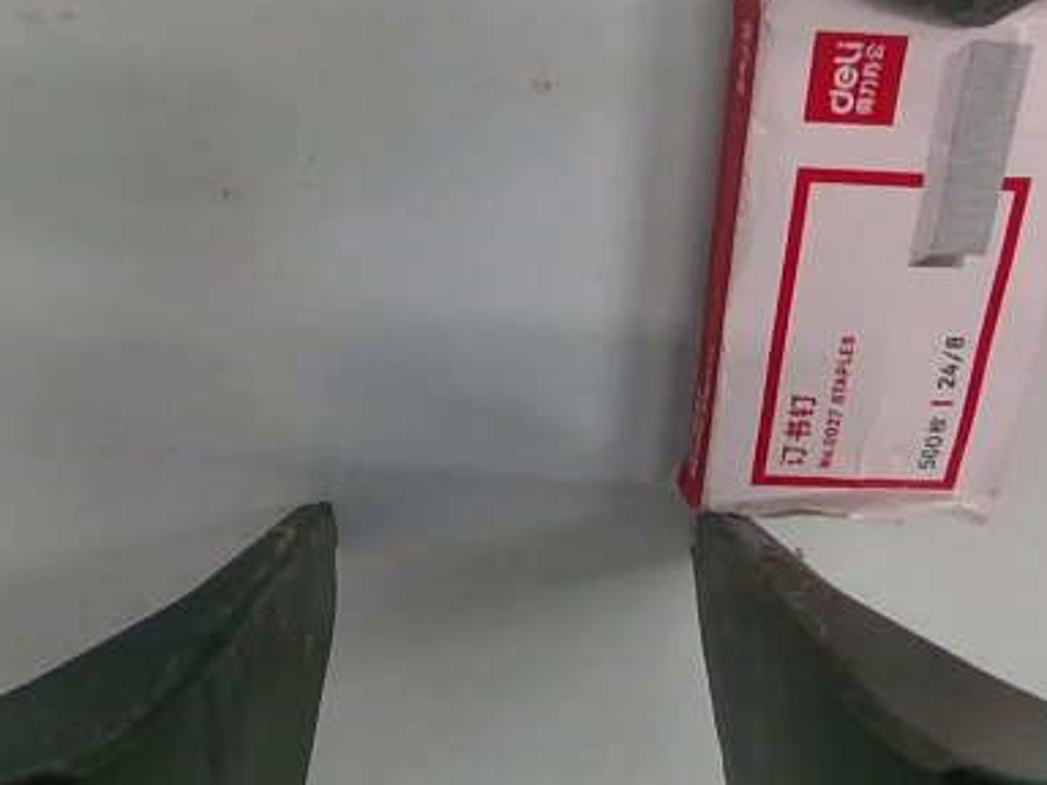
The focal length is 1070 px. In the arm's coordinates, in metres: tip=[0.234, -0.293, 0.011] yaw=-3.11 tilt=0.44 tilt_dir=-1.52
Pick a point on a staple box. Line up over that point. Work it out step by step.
Staple box: pixel (884, 268)
Going straight down, the gripper lands at: (510, 442)
Error right in the image ≈ 0.044 m
Error up in the image ≈ 0.032 m
Image right, in the arm's axes = (cos(yaw), sin(yaw)) = (cos(-3.11), sin(-3.11)) = (-1.000, -0.032)
Image up, in the arm's axes = (-sin(yaw), cos(yaw)) = (0.032, -1.000)
Move = error right × image right + error up × image up = 0.044 × (-1.000, -0.032) + 0.032 × (0.032, -1.000) = (-0.043, -0.033) m
Target = tip + move = (0.234, -0.293) + (-0.043, -0.033) = (0.191, -0.326) m
Length of the move = √((-0.043)² + (-0.033)²) = 0.054 m
Lined up to begin with (within 0.02 m)? 0.054 ≥ 0.02, so no
